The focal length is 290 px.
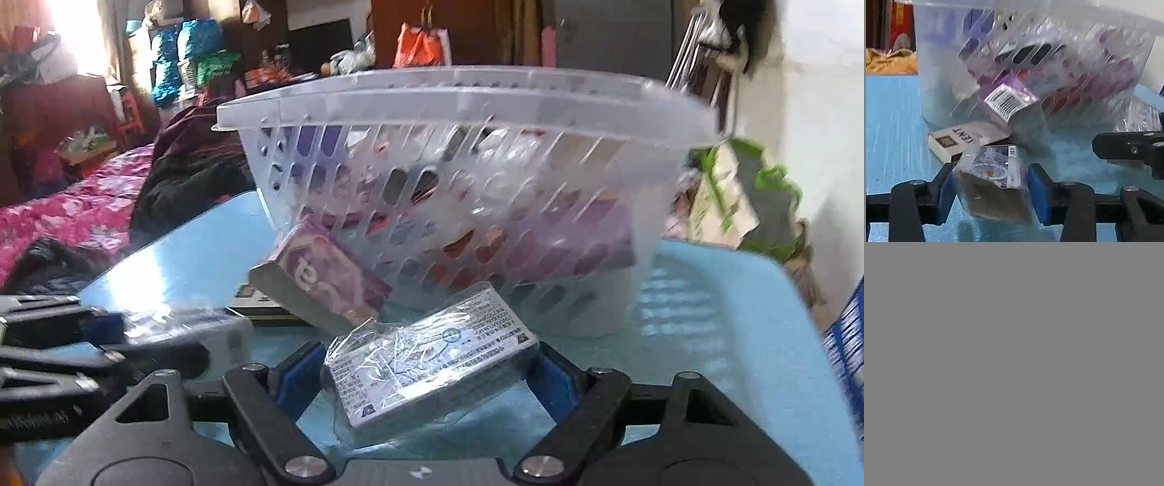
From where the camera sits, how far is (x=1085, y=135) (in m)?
0.30

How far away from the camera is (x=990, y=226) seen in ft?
0.57

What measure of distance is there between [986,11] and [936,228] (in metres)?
0.16

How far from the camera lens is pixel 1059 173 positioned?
0.23 m

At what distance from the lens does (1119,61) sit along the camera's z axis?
280 mm

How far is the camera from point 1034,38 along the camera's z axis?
236 mm

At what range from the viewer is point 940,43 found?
0.22 m

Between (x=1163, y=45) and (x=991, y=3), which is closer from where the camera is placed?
(x=991, y=3)

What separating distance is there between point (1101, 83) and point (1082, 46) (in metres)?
0.05

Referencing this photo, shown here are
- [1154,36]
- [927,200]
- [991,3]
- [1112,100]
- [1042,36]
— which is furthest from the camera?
[1112,100]

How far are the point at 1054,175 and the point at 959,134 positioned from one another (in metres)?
0.08

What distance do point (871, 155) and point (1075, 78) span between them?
20.0 cm

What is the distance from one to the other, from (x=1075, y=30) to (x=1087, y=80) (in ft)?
0.19

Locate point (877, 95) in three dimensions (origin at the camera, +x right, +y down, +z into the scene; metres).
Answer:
(-0.161, -0.029, 0.307)

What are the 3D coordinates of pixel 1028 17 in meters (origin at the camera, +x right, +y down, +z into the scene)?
(0.012, -0.084, 0.222)

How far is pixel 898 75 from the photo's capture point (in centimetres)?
36.5

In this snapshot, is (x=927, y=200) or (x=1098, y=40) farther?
(x=1098, y=40)

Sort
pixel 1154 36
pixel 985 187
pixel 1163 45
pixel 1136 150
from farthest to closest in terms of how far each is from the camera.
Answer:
pixel 1163 45, pixel 1154 36, pixel 1136 150, pixel 985 187

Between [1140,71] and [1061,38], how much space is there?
12.0 centimetres

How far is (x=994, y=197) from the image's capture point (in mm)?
131

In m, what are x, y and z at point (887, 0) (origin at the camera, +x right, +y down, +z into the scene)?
(-1.106, -1.049, 2.153)

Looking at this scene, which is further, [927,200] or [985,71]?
[985,71]

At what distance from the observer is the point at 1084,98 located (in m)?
0.29
